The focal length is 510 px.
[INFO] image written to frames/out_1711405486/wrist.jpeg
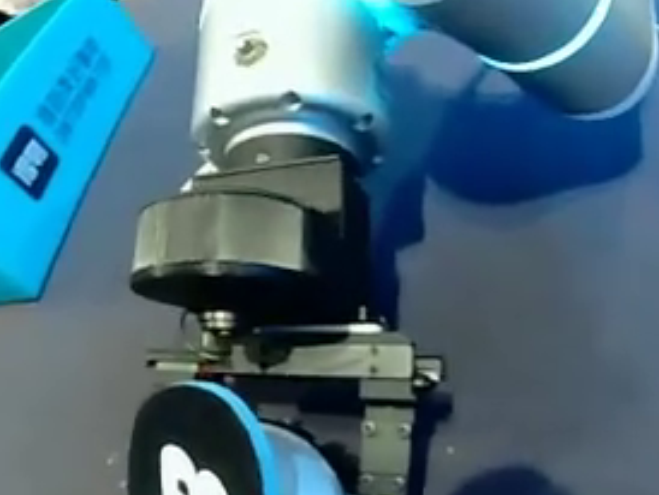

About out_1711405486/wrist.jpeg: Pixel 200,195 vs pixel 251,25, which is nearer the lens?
Pixel 200,195
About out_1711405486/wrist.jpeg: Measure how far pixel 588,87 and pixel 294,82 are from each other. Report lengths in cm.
Approx. 15.2 cm
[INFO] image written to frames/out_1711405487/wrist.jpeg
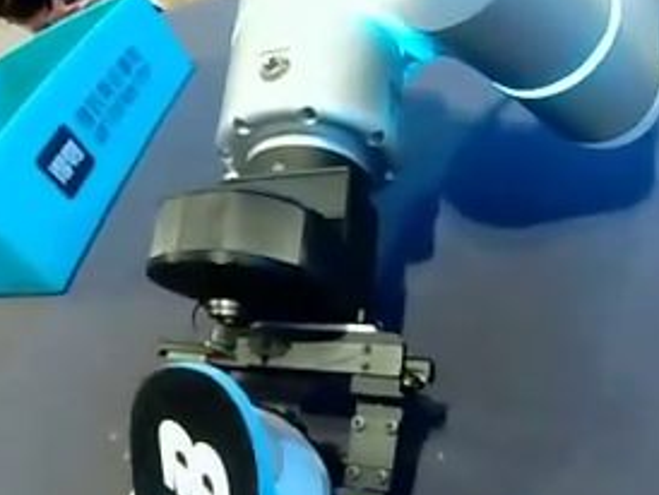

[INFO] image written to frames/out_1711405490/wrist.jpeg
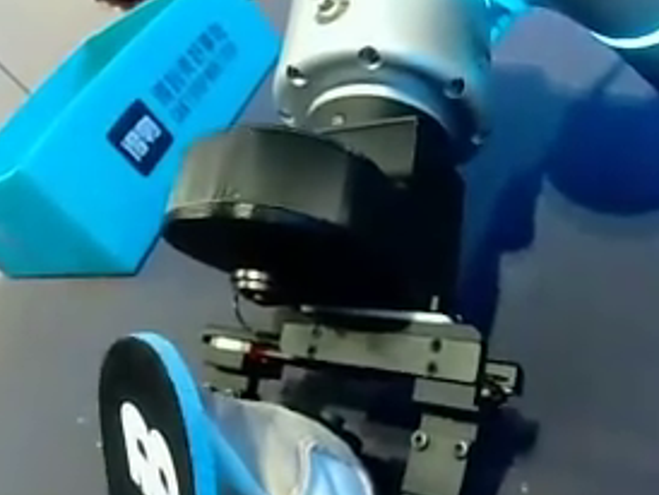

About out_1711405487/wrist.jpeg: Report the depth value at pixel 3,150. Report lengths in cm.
Approx. 35.8 cm
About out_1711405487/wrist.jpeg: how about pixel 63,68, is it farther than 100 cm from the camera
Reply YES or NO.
NO
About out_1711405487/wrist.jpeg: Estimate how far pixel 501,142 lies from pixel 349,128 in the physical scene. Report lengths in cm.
Approx. 19.1 cm
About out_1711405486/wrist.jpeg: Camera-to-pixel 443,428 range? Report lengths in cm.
Approx. 23.9 cm
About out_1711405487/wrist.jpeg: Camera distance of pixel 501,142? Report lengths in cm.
Approx. 37.4 cm
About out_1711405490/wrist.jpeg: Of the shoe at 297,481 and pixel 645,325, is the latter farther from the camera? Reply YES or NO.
YES
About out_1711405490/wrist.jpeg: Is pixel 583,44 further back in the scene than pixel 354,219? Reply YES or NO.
YES
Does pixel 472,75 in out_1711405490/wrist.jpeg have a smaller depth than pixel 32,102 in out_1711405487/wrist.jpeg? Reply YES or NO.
YES
